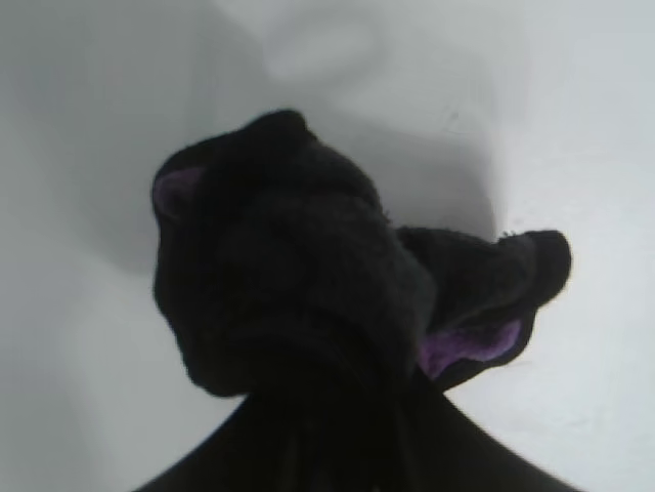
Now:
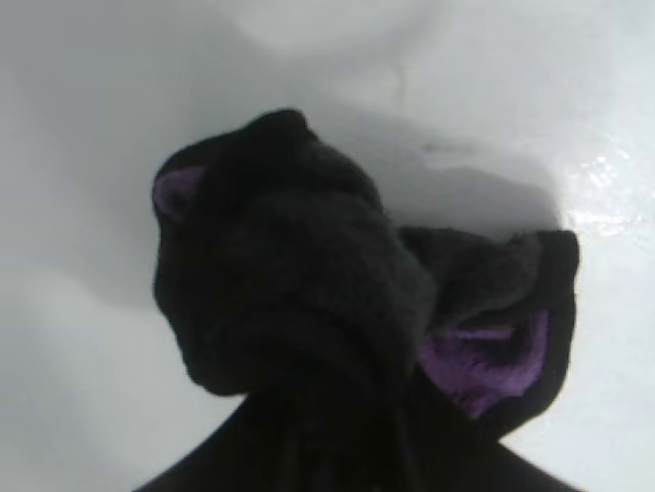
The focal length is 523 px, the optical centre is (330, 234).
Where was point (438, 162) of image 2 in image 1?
hidden
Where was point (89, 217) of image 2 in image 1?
[37, 300]
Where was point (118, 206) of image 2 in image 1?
[60, 291]
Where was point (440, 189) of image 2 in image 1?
hidden
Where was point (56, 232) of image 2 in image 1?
[11, 311]
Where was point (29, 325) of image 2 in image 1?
out of view
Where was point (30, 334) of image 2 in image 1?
out of view
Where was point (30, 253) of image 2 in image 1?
out of view
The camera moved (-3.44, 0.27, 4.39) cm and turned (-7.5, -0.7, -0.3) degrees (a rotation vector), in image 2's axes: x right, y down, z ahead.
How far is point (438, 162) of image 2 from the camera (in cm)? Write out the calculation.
In image 1: hidden, so can't triangulate
Depth by eye: about 12.8 cm
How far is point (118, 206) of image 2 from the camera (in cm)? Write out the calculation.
In image 1: (60, 291)
Lens distortion: small
With the camera's turn undone = (60, 291) rotated by (7.5, 0.7, 0.3) degrees = (69, 221)
Disparity in x = 69 - 118 = -49 px
Pixels from centre = 69 - 330 = -261 px
Depth = (focal length * move right - pixels from centre * move ahead) / disparity = (523 * (-3.44) - (-261) * 4.39) / (-49) = (-1799.12 - (-1145.79)) / (-49) = -653.33 / (-49) = 13.3 cm
